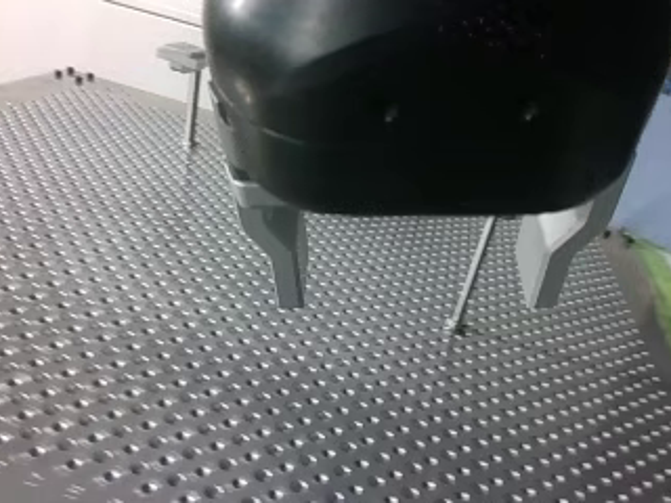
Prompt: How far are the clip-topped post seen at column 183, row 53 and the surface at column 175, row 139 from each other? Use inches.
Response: Approximately 4.8 inches.

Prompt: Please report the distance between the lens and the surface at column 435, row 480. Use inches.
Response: It's about 14.3 inches away.

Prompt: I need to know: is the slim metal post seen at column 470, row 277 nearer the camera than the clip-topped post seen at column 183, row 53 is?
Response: yes

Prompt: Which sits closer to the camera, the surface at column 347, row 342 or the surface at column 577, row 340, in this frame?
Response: The surface at column 347, row 342, I think.

